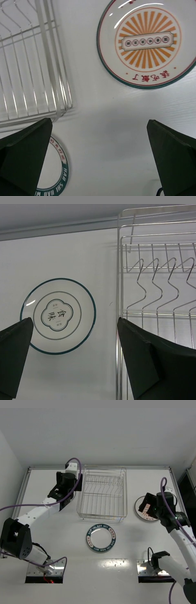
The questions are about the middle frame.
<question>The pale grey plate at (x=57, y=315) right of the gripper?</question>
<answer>nope</answer>
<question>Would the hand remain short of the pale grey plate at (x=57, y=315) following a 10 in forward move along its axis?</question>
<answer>nope</answer>
